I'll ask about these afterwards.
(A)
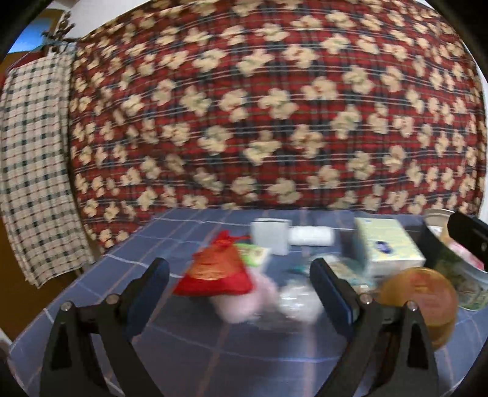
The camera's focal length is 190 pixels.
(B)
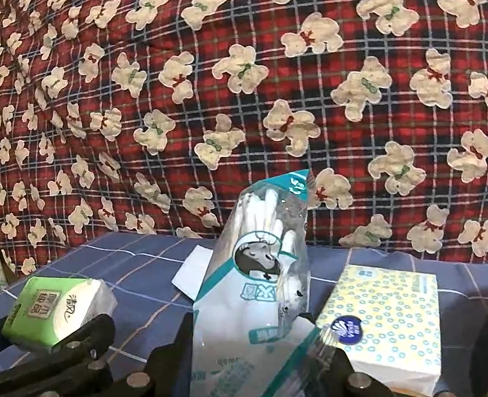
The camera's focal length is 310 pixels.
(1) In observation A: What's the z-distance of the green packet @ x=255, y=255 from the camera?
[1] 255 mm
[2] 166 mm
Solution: 1
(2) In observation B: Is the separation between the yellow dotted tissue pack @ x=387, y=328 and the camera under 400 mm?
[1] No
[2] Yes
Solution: 2
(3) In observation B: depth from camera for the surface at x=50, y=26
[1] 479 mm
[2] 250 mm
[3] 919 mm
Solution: 1
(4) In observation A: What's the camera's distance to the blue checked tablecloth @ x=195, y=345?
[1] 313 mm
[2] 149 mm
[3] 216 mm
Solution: 2
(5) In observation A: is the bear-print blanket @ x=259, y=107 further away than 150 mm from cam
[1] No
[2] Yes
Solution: 2
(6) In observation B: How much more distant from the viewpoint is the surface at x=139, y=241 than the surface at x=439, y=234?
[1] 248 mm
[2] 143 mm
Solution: 2
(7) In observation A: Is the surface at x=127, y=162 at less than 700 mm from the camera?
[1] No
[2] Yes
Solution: 2
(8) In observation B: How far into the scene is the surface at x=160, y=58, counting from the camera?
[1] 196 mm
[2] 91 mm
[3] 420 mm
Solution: 3
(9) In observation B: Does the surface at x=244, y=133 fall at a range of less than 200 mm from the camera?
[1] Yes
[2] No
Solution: 2
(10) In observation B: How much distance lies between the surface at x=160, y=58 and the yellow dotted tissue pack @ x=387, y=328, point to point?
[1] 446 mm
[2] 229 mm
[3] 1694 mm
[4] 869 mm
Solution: 1
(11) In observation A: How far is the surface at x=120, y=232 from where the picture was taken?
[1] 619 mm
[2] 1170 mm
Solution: 1
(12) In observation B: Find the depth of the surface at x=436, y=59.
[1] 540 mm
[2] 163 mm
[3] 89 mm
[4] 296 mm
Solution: 4
